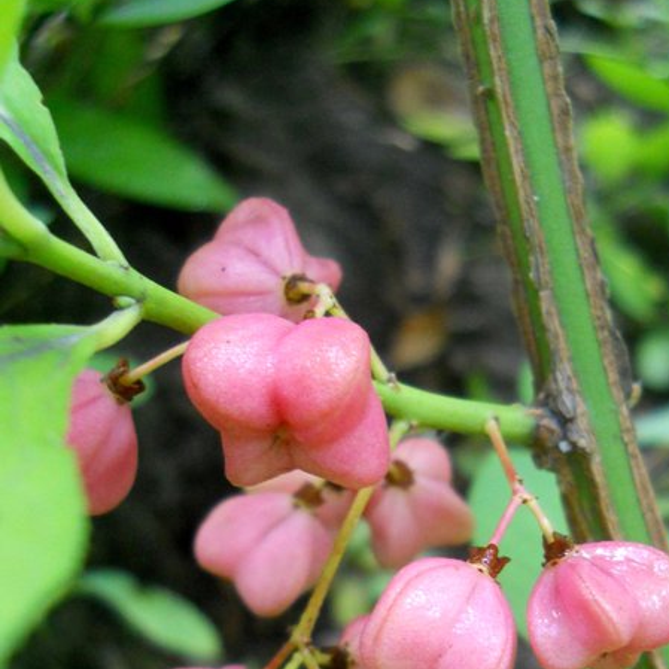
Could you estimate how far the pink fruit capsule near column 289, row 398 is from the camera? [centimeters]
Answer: 10.1 cm
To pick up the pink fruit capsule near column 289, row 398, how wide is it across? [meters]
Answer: 0.013 m
